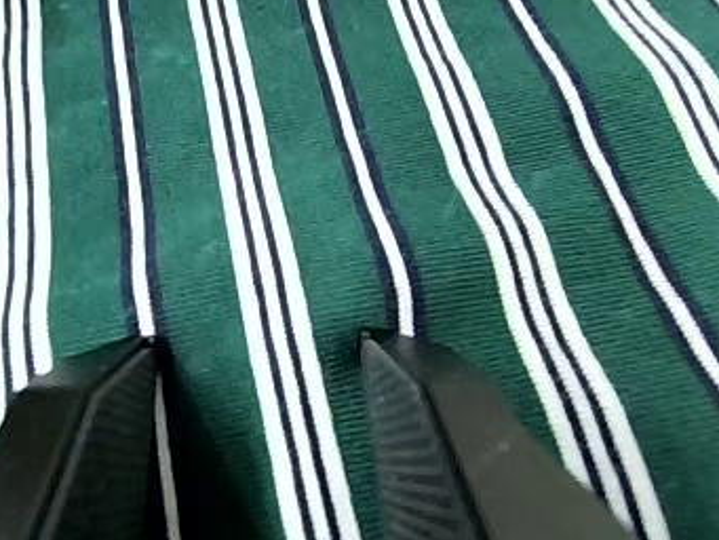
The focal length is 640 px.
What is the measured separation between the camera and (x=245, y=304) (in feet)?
0.326

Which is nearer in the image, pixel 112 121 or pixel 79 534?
pixel 79 534

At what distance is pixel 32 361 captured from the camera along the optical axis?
0.095 meters

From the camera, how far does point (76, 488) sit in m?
0.062

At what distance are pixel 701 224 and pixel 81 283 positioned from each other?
101 millimetres

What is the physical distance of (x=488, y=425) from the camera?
0.071 metres

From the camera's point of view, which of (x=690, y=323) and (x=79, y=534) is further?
(x=690, y=323)

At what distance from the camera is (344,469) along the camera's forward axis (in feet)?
0.304

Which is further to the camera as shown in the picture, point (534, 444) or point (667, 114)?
point (667, 114)

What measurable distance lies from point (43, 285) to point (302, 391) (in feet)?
0.151

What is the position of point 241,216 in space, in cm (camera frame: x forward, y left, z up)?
(10.7, 2.0, 0.9)

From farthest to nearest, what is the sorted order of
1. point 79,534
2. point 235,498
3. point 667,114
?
point 667,114 → point 235,498 → point 79,534

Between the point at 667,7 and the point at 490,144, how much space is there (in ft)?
0.167

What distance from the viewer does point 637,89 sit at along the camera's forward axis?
0.124 metres

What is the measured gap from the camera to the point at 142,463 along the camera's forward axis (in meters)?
0.081

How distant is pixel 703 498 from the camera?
94mm

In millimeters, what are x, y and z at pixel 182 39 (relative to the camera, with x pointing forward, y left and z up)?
(126, 36, 46)

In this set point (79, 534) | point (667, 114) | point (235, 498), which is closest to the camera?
point (79, 534)

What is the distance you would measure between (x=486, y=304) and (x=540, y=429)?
20 millimetres

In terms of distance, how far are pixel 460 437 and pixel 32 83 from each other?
10.3 centimetres

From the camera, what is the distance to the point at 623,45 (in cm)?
13.0

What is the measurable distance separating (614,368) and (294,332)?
0.158 feet

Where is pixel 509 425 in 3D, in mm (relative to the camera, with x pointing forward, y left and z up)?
(71, -16, -17)
